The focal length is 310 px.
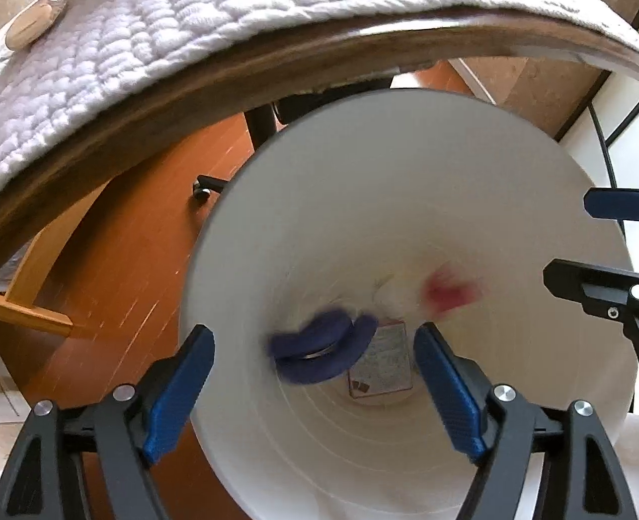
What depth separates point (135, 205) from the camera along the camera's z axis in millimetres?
977

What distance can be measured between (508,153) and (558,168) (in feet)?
0.133

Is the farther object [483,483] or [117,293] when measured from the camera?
[117,293]

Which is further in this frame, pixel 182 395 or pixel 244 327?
pixel 244 327

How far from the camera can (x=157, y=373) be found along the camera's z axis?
7.8cm

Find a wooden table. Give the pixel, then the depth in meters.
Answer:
[213,91], 0.061 meters

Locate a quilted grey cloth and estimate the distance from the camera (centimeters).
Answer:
(163, 41), 5.6 centimeters

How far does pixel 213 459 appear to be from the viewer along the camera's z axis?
0.103 metres

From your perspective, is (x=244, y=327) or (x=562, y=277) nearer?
(x=562, y=277)

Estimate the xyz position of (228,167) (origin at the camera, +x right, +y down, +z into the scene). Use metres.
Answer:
(-0.321, -0.325, 1.027)

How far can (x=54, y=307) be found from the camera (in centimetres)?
84.9

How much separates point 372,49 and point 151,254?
102.9 cm

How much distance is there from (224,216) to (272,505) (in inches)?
5.37

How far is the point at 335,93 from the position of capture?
158 mm

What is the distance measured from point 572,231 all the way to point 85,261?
127.8 cm

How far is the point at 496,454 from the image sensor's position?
0.049m

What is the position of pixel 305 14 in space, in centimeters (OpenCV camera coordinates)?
(-0.3, -6.1, 5.9)

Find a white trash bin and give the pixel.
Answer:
(415, 167)

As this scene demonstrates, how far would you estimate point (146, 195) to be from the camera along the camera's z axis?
3.249 feet

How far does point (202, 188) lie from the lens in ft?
3.126
